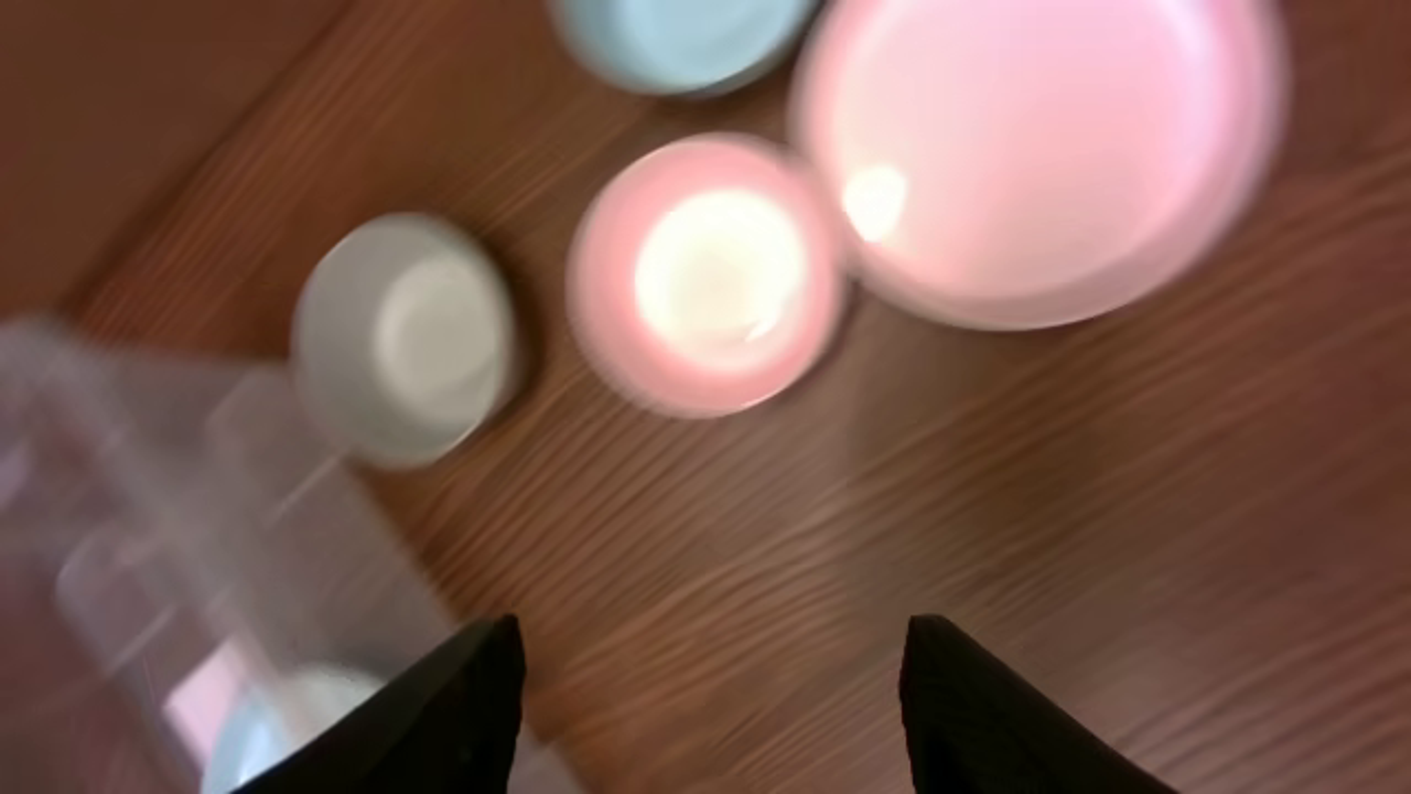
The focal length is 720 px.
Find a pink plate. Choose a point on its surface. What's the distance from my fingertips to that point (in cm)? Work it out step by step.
Where the fingertips would meet: at (697, 657), depth ~ 9.5 cm
Pink plate: at (1037, 135), depth ~ 31.6 cm
Forward = object depth - fingertip depth = 31.6 - 9.5 = 22.1 cm
Right of the fingertips ~ 15.0 cm
Down from the fingertips ~ -15.0 cm
Total distance = sqrt(forward**2 + right**2 + down**2) = sqrt(22.1**2 + 15.0**2 + (-15.0)**2) = 30.6 cm
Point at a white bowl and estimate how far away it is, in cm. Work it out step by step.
Pixel: (404, 320)
Edges: (319, 423), (486, 256)
Span in pixels = sqrt((486 - 319)**2 + (423 - 256)**2) = 236 px
Real span ~ 12.3 cm
Depth = focal length * real span / span in pixels = 720 * 12.3 / 236 = 37.5 cm
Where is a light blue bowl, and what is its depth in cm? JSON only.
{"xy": [658, 45], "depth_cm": 35.4}
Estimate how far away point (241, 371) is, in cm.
43.2
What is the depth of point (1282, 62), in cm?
29.1
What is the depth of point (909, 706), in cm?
9.1
